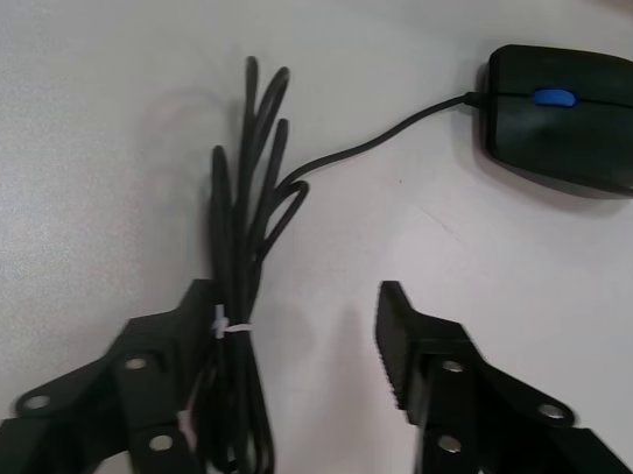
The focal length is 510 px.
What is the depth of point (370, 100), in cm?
20.0
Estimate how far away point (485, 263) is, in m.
0.209
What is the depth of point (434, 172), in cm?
20.6
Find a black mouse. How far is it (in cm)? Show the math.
Pixel: (586, 117)
Endpoints: (567, 181), (598, 53)
Apparent span = √((598 − 567)² + (181 − 53)²) = 132 px
Actual span ≈ 5.5 cm
Depth = focal length × actual span / apparent span = 510 × 5.5 / 132 = 21.2 cm
